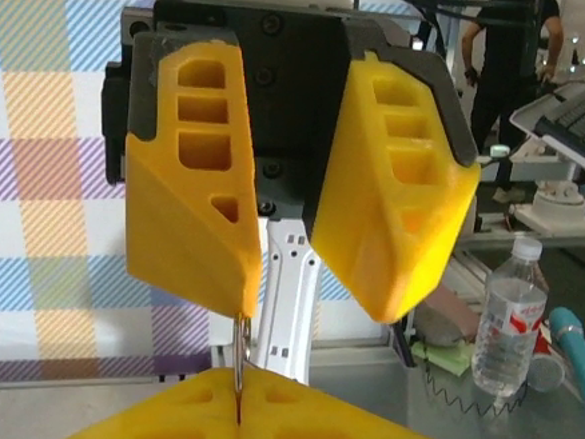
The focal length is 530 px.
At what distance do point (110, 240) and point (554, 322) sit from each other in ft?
2.380

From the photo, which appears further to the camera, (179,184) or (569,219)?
(569,219)

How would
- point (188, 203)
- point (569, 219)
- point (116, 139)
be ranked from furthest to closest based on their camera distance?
point (569, 219) > point (116, 139) > point (188, 203)

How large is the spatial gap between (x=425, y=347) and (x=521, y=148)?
1.082 ft

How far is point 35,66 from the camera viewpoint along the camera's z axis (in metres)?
0.626

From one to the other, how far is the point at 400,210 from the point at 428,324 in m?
0.796

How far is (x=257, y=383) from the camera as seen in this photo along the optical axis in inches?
3.31

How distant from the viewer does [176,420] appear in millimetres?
72

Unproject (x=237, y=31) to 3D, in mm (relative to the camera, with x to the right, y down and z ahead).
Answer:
(-16, -53, 146)

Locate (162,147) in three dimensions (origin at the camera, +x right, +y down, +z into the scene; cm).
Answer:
(-2.6, -1.4, 10.0)

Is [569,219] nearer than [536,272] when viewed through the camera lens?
No

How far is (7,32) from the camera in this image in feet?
1.980

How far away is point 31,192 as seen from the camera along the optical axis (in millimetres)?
690

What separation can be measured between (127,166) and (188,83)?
0.031m

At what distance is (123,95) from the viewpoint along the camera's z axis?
14.9cm

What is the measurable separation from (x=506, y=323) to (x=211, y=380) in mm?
714

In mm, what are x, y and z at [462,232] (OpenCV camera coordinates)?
(396, 30, 1282)

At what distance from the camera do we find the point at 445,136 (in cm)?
12.3

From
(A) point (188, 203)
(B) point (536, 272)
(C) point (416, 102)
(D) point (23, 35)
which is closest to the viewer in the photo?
(A) point (188, 203)

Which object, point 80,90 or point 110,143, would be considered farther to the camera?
point 80,90

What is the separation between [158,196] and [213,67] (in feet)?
0.132

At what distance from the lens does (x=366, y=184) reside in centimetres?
11.8

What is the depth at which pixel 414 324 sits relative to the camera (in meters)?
0.862
